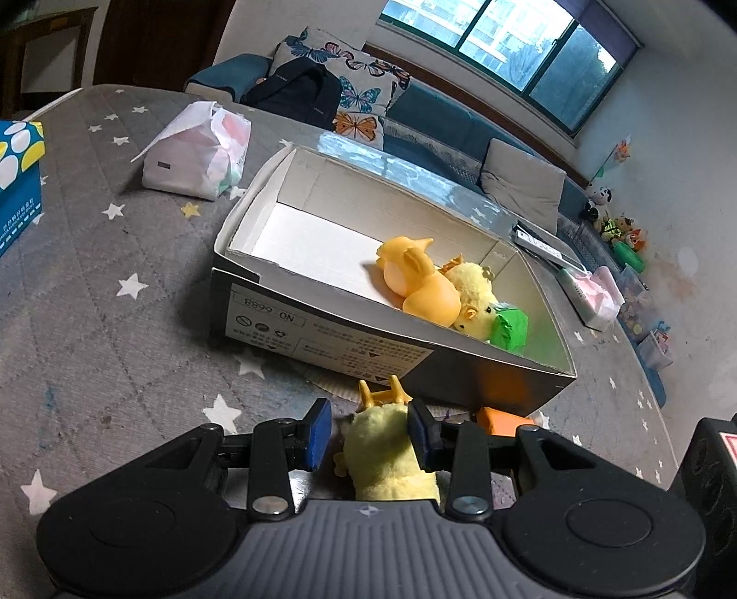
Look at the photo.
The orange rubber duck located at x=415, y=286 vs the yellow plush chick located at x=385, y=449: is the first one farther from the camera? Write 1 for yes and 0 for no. 1
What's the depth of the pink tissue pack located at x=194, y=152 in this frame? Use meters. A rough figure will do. 0.25
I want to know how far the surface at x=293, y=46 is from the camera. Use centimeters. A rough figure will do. 119
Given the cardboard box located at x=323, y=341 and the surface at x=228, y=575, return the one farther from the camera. cardboard box located at x=323, y=341
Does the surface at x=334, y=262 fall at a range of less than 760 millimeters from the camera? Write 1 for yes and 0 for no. 1
